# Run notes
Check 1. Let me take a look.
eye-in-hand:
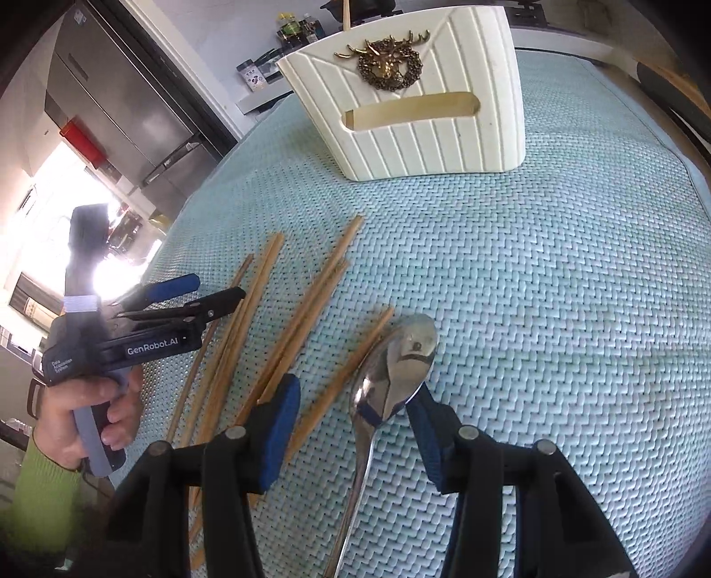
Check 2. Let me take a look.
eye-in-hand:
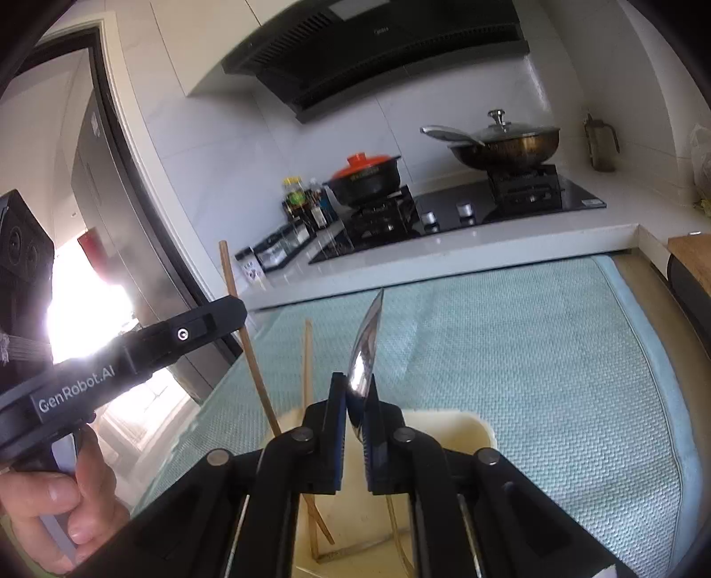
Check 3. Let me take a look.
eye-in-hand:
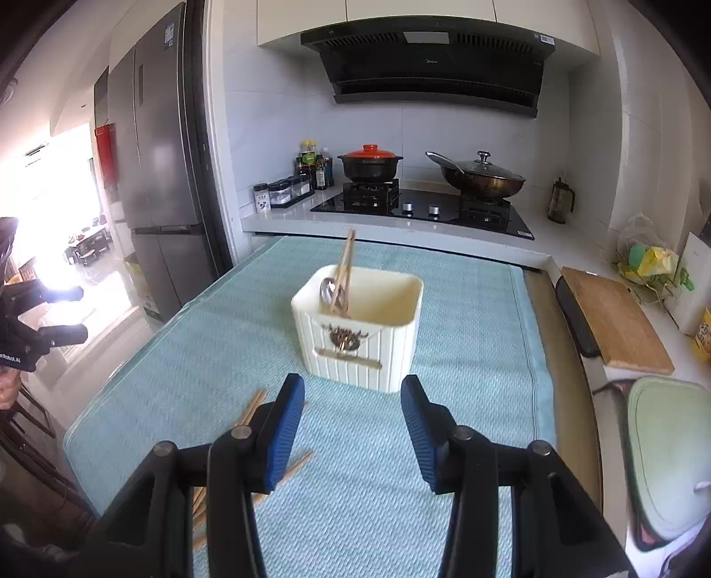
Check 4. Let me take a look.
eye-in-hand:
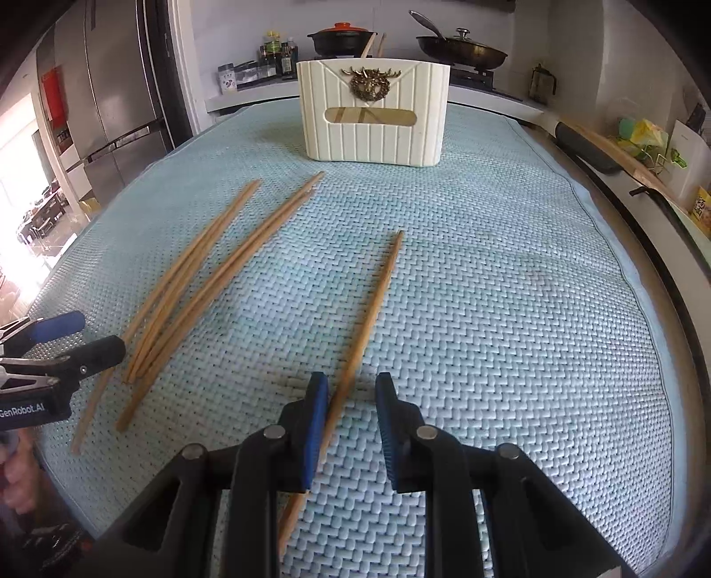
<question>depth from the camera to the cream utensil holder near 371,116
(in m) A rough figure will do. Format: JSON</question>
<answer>{"estimate_m": 0.23}</answer>
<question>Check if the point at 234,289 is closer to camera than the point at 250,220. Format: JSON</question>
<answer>{"estimate": true}</answer>
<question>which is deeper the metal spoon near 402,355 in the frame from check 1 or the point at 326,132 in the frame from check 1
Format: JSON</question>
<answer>{"estimate": "point at 326,132 in the frame from check 1"}</answer>
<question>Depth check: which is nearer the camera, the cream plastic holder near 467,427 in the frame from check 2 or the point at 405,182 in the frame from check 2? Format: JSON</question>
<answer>{"estimate": "cream plastic holder near 467,427 in the frame from check 2"}</answer>
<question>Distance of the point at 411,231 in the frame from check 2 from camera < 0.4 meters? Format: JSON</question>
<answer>{"estimate": false}</answer>
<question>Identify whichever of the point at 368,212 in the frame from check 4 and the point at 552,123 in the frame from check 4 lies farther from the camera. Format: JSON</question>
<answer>{"estimate": "point at 552,123 in the frame from check 4"}</answer>
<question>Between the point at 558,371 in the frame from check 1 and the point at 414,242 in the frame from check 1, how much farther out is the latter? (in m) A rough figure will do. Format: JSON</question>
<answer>{"estimate_m": 0.07}</answer>
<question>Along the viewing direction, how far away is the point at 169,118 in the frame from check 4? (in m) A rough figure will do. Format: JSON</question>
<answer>{"estimate_m": 0.61}</answer>
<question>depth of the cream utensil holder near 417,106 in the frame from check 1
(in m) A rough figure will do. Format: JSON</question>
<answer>{"estimate_m": 0.14}</answer>
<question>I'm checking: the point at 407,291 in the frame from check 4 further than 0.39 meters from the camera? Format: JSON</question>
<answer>{"estimate": false}</answer>
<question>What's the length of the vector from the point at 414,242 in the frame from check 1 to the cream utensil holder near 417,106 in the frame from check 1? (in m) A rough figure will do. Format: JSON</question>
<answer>{"estimate_m": 0.09}</answer>
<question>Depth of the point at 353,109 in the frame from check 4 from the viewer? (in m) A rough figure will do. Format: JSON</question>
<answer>{"estimate_m": 0.23}</answer>
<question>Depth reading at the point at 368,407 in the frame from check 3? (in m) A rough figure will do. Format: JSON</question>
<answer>{"estimate_m": 0.36}</answer>
